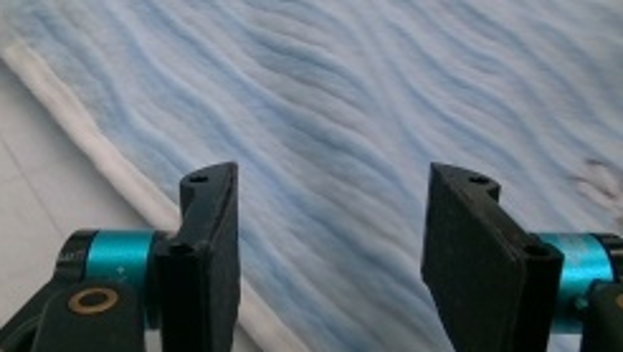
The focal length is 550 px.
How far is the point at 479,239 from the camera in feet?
0.28

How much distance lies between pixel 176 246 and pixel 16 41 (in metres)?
0.12

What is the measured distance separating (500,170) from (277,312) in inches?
3.47

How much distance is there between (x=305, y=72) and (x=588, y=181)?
0.10 meters

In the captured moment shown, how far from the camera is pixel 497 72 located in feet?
0.68

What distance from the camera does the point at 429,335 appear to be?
13.3 centimetres

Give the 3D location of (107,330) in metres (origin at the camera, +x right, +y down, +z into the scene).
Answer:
(-0.023, 0.017, 0.060)

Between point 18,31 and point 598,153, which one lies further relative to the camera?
point 598,153

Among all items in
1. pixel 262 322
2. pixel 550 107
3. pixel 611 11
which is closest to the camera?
pixel 262 322

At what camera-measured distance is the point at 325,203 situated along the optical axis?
148mm

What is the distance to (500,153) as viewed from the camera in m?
0.18

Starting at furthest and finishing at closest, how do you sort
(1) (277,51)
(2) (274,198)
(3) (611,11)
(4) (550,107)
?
(3) (611,11)
(4) (550,107)
(1) (277,51)
(2) (274,198)

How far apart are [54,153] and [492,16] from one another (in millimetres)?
180

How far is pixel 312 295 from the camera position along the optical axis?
131 millimetres

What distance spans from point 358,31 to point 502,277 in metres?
0.14

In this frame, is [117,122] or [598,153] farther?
[598,153]

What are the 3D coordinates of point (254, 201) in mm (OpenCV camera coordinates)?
(-15, 7, 143)

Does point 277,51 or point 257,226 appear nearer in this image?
point 257,226

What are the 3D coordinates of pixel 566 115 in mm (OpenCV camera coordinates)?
(91, -22, 203)

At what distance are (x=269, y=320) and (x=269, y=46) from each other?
0.10m

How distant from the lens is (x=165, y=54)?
0.17 metres

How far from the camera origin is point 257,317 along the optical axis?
0.405 ft

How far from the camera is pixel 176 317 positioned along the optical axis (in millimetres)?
72
